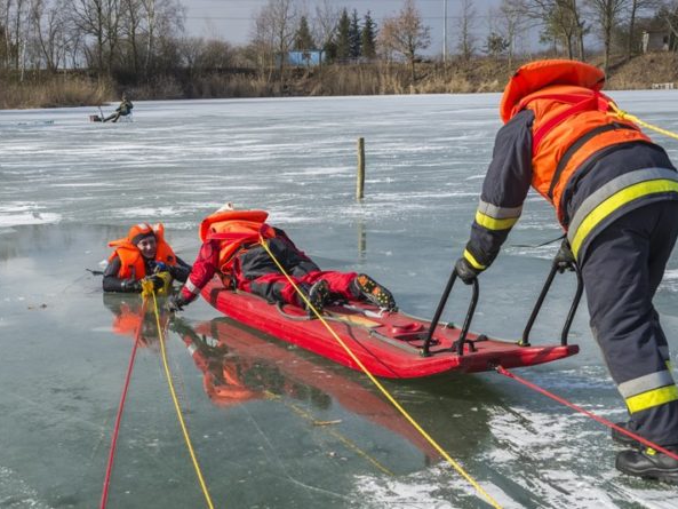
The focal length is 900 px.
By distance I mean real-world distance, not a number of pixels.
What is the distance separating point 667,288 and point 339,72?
175 feet

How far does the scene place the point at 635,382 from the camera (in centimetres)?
306

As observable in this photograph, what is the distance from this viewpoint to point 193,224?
920 cm

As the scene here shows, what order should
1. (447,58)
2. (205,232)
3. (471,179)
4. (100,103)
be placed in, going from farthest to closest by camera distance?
(447,58)
(100,103)
(471,179)
(205,232)

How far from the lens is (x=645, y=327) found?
3.07 metres

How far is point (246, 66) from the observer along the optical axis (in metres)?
66.3

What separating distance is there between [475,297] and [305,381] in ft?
3.19

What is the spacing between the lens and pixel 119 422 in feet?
12.3

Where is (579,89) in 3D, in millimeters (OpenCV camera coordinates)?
(888, -610, 3386)

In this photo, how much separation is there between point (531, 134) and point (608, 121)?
0.27 m

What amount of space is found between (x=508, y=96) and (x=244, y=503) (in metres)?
1.79

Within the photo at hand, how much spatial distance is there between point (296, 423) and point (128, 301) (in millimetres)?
2813

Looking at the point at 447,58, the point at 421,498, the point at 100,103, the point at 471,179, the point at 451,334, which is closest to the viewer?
the point at 421,498

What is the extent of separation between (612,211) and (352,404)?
1486mm

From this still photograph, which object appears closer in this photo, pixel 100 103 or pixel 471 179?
pixel 471 179

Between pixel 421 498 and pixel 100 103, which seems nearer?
pixel 421 498

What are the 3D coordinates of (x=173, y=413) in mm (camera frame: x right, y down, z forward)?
(-714, 685, 3869)

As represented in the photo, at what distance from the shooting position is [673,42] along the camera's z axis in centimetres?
6049

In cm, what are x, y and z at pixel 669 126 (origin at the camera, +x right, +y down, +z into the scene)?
(671, -260, 1866)

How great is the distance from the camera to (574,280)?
6434mm

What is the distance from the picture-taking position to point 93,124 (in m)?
26.7

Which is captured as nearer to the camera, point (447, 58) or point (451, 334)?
point (451, 334)

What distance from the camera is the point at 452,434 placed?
3587mm
